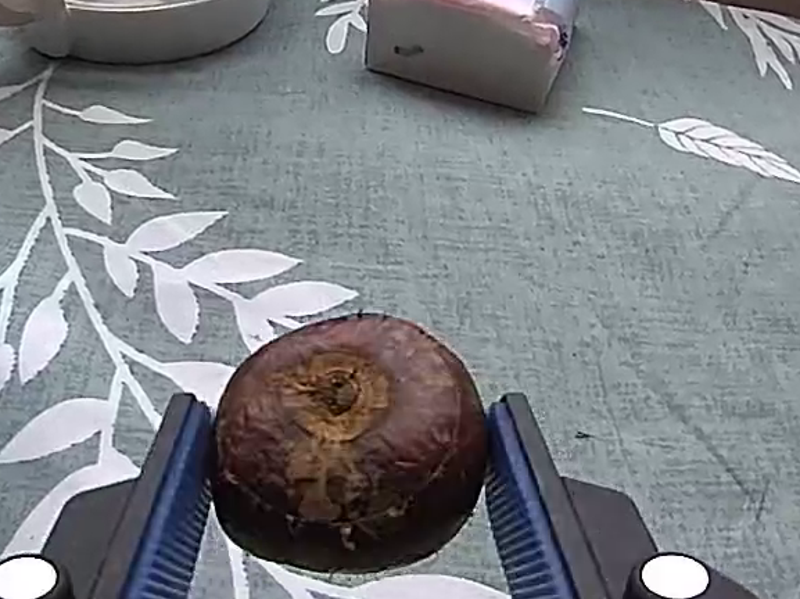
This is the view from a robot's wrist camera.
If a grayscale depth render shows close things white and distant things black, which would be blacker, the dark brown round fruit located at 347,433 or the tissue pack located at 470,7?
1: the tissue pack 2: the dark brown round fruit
1
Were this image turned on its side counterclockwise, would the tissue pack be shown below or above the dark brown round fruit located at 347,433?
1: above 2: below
1
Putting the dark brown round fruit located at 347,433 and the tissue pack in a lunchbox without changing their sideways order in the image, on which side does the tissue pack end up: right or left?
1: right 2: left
1
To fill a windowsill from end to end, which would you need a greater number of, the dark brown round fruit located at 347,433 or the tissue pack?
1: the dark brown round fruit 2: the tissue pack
1
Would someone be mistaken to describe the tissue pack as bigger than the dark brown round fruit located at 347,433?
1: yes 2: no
2
